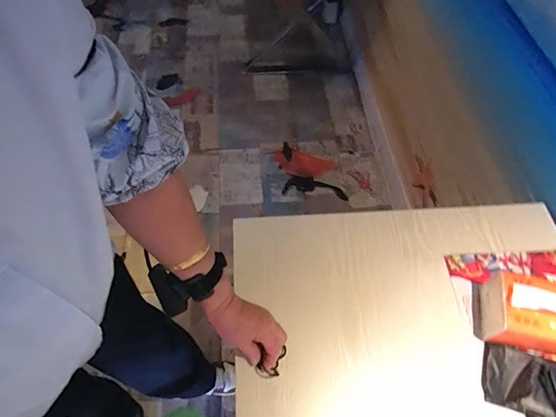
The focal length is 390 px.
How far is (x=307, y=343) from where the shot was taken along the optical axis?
677mm

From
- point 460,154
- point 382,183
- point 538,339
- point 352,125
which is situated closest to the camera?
point 538,339

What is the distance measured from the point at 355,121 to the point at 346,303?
1.38 metres

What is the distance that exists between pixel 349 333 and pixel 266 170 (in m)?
1.16

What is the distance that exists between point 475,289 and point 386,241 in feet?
0.55

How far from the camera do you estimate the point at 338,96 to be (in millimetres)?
1978

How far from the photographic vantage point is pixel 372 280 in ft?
2.20

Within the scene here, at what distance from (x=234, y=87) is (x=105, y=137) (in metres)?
1.86

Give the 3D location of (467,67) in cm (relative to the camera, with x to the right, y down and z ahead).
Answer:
(57.7, -42.8, 116.8)

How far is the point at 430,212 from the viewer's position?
72.9 cm

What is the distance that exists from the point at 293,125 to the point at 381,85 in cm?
47.2

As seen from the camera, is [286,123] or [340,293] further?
[286,123]

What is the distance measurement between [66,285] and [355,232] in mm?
509

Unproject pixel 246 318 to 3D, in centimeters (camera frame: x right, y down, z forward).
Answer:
(-4.2, 15.2, 53.6)

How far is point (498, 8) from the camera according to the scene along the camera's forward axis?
3.134 ft

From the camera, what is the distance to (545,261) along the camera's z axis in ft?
2.24

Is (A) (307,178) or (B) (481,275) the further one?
(A) (307,178)

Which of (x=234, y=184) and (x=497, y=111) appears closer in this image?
(x=497, y=111)

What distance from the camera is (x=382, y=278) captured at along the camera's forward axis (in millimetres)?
669

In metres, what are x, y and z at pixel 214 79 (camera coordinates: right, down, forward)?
(-0.352, -0.717, 2.170)

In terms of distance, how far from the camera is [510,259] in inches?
27.03

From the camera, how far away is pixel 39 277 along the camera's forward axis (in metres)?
0.27

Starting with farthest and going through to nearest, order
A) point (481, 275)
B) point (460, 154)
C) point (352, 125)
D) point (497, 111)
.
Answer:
1. point (352, 125)
2. point (460, 154)
3. point (497, 111)
4. point (481, 275)
